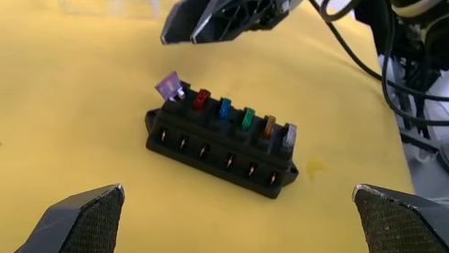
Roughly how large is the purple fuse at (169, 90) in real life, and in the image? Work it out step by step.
Actual span ≈ 1.6 cm
Edge pixels: (162, 97), (180, 82)
Span in pixels = √((180 − 162)² + (97 − 82)²) = 23 px
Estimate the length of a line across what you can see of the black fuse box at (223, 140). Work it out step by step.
Actual span ≈ 4.8 cm
Edge pixels: (210, 174), (236, 109)
Span in pixels = √((236 − 210)² + (174 − 109)²) = 70 px
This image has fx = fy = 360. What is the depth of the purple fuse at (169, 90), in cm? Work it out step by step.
Distance from the camera = focal length × actual span ÷ span in pixels = 360 × 1.6 ÷ 23 = 25.0 cm
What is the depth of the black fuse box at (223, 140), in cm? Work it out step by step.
Distance from the camera = focal length × actual span ÷ span in pixels = 360 × 4.8 ÷ 70 = 24.7 cm
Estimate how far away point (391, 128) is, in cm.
34.6
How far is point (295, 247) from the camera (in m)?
0.224
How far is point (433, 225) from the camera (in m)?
0.072
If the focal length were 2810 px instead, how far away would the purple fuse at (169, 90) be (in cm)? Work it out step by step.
Distance from the camera = focal length × actual span ÷ span in pixels = 2810 × 1.6 ÷ 23 = 195.5 cm
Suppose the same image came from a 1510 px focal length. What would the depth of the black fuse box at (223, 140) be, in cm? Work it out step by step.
Distance from the camera = focal length × actual span ÷ span in pixels = 1510 × 4.8 ÷ 70 = 103.5 cm
